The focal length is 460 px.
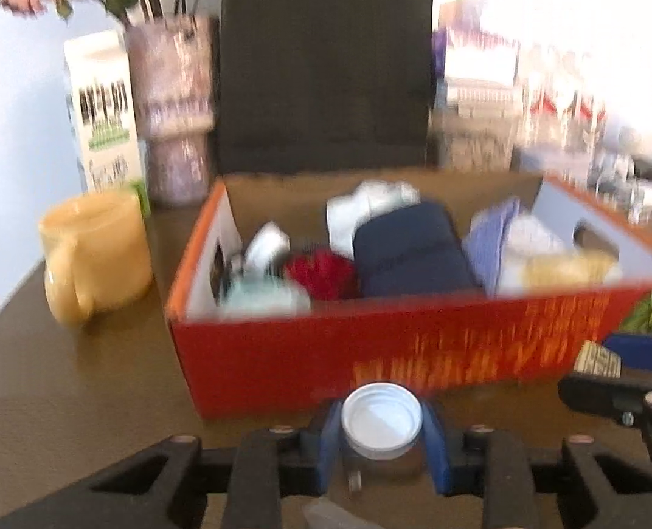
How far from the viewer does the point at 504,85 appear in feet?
1.640

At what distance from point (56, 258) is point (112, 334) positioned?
73 millimetres

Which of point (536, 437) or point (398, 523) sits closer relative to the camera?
point (398, 523)

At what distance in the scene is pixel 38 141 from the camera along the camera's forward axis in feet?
2.046

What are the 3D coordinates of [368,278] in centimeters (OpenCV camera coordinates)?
(2.8, 0.9, 29.3)

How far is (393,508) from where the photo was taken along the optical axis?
0.613ft

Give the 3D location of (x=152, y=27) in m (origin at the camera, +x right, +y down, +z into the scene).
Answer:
(-0.212, -0.282, 0.458)

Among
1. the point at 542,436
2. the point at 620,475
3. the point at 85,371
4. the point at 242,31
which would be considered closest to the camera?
the point at 620,475

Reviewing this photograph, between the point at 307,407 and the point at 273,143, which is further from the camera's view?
the point at 273,143

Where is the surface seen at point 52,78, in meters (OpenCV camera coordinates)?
(-0.442, -0.299, 0.583)

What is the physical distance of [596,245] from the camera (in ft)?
1.134

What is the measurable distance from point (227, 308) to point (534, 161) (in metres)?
0.484

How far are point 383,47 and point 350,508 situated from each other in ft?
1.606

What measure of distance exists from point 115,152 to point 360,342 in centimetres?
41.9

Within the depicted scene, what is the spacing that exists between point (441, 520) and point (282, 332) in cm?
11.6

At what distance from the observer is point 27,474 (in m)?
0.201

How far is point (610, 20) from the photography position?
576 millimetres

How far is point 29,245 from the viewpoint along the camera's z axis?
702 mm

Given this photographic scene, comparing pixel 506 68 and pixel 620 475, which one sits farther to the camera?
pixel 506 68

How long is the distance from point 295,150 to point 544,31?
1.447 feet

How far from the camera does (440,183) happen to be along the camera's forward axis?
1.393 feet

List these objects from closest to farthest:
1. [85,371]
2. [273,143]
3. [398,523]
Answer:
1. [398,523]
2. [85,371]
3. [273,143]

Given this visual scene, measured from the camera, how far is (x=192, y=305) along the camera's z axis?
0.795 feet
